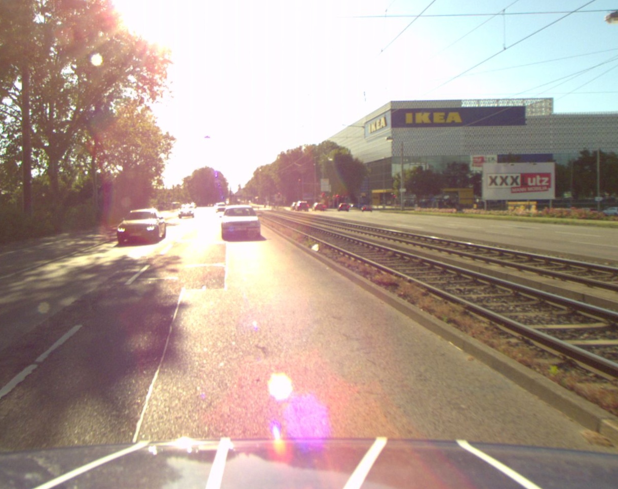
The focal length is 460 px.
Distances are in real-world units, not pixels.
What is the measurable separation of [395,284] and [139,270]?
631 centimetres

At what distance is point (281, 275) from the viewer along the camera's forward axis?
404 inches

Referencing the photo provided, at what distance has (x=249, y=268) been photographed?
1136 centimetres

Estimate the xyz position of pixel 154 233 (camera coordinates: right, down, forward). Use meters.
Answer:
(-6.77, -0.44, 18.95)

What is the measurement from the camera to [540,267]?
12800 mm

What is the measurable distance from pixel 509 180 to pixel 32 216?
170 feet

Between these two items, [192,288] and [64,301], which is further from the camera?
[192,288]

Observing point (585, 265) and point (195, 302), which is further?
point (585, 265)

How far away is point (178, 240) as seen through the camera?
811 inches

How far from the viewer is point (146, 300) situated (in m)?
7.79

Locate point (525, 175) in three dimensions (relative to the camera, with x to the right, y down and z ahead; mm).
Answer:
(23812, -8153, 58051)

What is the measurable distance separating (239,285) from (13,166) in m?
22.4

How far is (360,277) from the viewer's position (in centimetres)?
1047

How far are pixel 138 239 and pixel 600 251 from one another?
649 inches

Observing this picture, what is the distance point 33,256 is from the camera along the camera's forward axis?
47.1 feet

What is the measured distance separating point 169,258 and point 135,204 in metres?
45.4

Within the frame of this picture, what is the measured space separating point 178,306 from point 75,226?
2405cm

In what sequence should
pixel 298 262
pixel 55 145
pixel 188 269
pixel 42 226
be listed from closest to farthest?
pixel 188 269 → pixel 298 262 → pixel 42 226 → pixel 55 145

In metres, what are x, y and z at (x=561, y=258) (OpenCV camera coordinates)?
(6.60, 0.32, 14.15)

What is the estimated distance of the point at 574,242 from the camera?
19.8 metres

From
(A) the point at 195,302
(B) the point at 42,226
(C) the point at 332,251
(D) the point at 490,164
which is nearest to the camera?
(A) the point at 195,302

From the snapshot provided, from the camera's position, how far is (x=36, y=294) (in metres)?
8.50

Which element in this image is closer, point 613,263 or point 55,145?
point 613,263
